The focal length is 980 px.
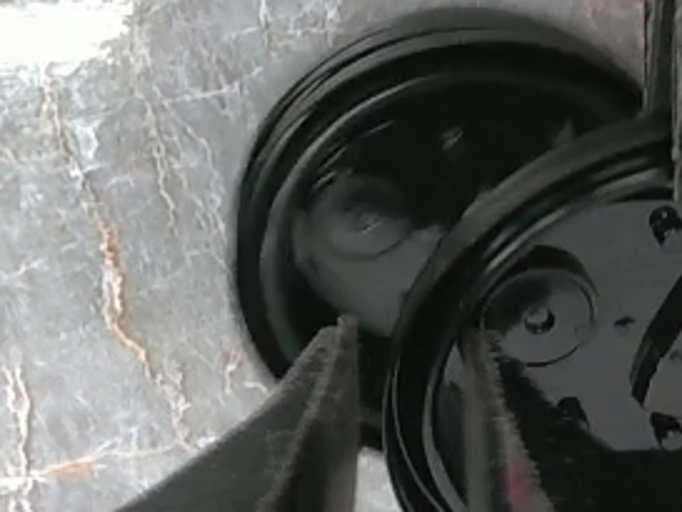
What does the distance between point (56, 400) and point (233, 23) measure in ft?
0.316

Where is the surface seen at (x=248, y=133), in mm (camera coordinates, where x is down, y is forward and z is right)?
(-26, 209, -19)

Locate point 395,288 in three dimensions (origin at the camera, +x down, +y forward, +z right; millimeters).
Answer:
(6, 186, 11)

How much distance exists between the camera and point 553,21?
0.671ft

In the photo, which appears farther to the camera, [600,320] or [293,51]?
[293,51]

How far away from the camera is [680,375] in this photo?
0.515 feet

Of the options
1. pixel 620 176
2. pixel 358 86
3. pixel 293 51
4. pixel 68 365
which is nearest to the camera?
pixel 620 176

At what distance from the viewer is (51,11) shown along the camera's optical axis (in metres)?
0.194

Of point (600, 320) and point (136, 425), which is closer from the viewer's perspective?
point (600, 320)

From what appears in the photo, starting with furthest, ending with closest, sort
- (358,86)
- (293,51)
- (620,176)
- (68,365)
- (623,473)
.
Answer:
(68,365)
(293,51)
(358,86)
(620,176)
(623,473)

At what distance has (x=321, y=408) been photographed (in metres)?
0.124

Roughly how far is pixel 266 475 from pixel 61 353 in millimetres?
137

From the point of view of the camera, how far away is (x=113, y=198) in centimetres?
21.1

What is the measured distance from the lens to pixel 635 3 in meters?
0.204

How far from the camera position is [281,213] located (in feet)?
0.591

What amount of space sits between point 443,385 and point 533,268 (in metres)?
0.022

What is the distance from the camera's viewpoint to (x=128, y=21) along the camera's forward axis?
19.6 cm

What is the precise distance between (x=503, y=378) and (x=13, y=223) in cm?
12.4

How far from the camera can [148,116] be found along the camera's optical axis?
205mm

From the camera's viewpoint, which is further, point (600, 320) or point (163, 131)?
point (163, 131)

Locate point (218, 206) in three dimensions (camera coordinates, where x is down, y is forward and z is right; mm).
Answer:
(-11, 215, -26)

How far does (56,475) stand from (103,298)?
0.048 meters
